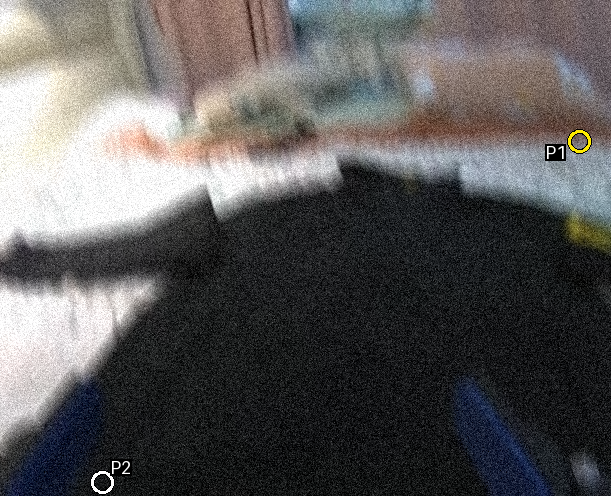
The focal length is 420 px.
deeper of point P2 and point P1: Point P1
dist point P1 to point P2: 1164 mm
